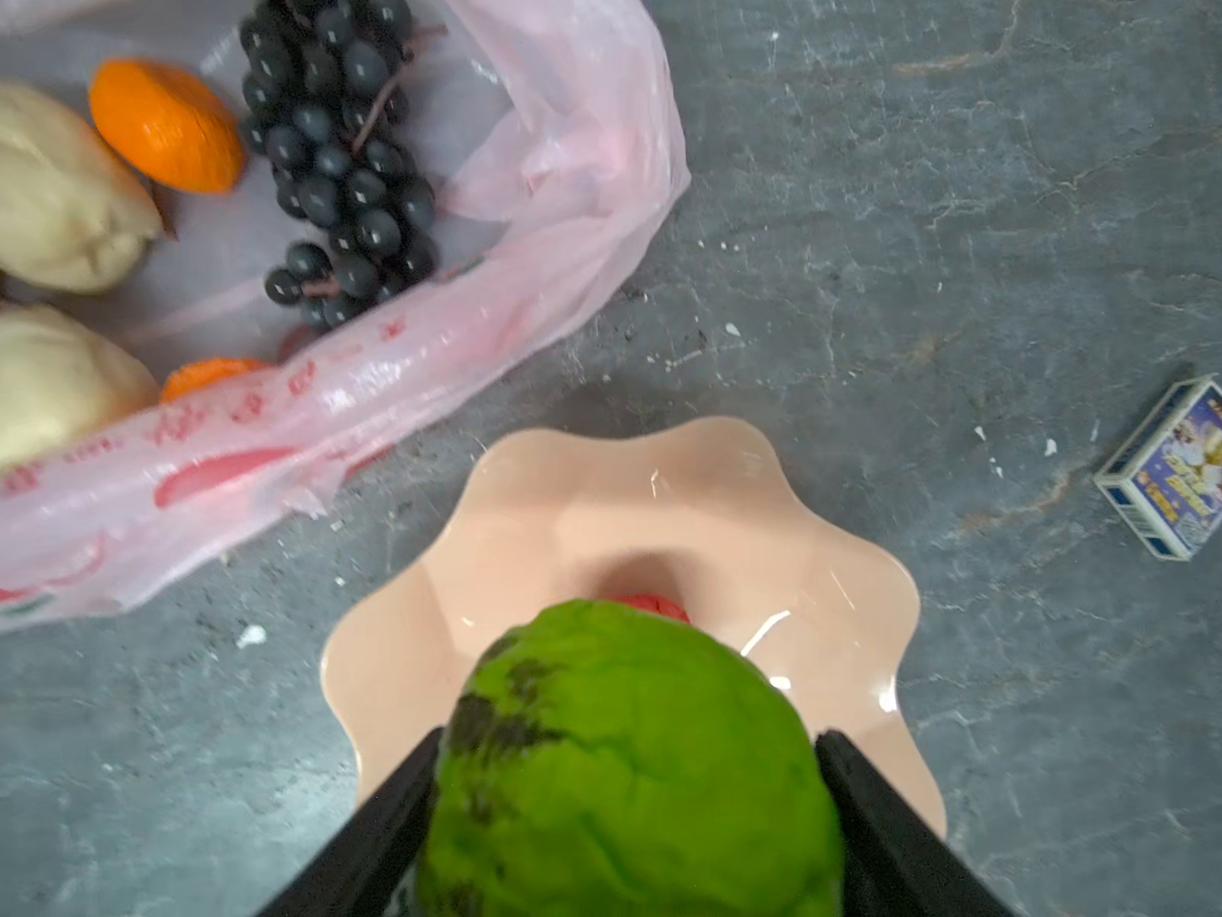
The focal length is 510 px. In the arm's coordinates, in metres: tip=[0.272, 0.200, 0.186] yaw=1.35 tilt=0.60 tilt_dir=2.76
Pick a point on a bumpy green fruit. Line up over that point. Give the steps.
Bumpy green fruit: at (619, 834)
Going straight down, the gripper lands at: (633, 752)
Error right in the image ≈ -0.006 m
Error up in the image ≈ 0.004 m
Image right, in the arm's axes = (cos(yaw), sin(yaw)) = (cos(1.35), sin(1.35)) = (0.219, 0.976)
Image up, in the arm's axes = (-sin(yaw), cos(yaw)) = (-0.976, 0.219)
Move = error right * image right + error up * image up = -0.006 * (0.219, 0.976) + 0.004 * (-0.976, 0.219) = (-0.005, -0.005) m
New position = tip + move = (0.272, 0.200) + (-0.005, -0.005) = (0.267, 0.195) m
Length of the move = sqrt((-0.005)^2 + (-0.005)^2) = 0.007 m
Lined up before moving (within 0.02 m)? 0.007 < 0.02, so yes
